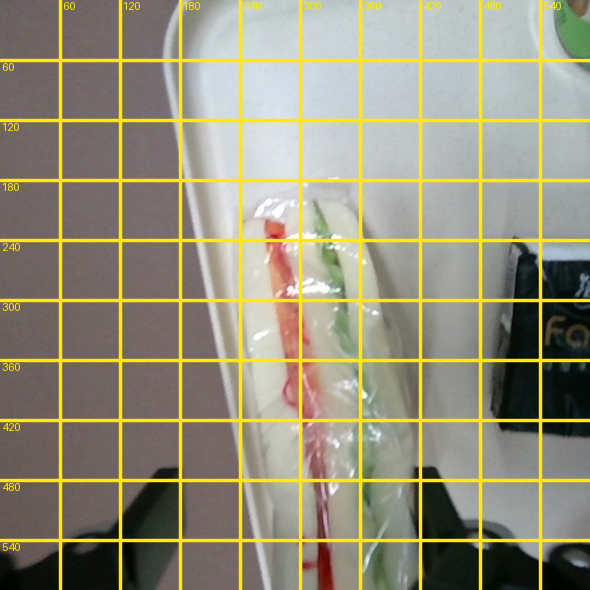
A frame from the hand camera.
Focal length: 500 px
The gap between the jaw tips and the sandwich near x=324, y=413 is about 1 in.
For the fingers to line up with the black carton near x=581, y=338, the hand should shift 4 in right.
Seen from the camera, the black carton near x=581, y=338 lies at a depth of 7 in.
